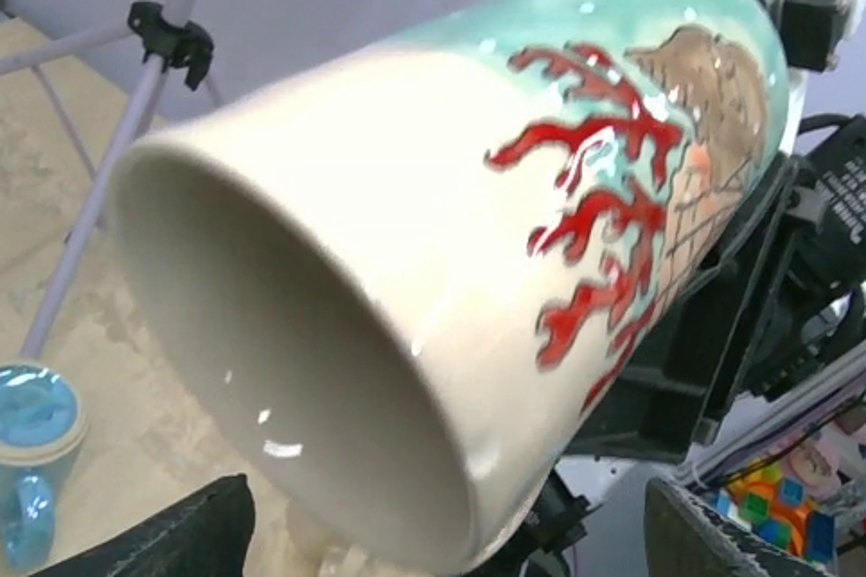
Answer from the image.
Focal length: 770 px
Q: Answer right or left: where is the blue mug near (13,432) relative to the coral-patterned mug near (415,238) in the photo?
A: Left.
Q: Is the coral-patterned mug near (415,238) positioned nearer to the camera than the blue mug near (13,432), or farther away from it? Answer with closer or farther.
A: Closer.
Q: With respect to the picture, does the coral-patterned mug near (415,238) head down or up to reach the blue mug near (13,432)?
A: Down.
